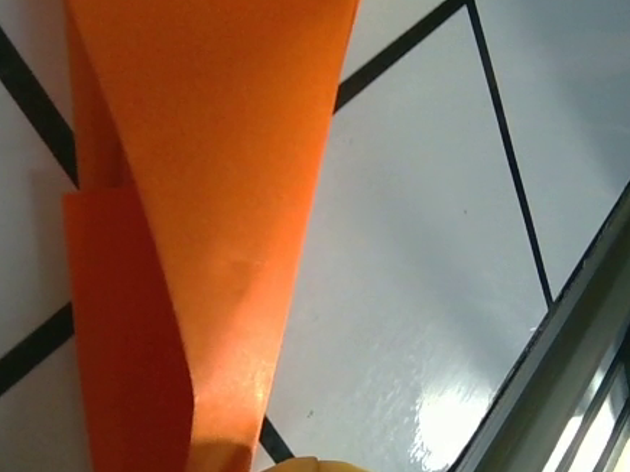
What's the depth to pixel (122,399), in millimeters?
Approximately 77 mm.
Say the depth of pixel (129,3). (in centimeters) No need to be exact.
Approximately 8 cm.
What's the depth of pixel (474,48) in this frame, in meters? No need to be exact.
Approximately 0.14 m.
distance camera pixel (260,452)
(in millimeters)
Approximately 103 mm.
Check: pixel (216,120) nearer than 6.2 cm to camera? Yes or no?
No.
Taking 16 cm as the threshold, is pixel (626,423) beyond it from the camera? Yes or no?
Yes.
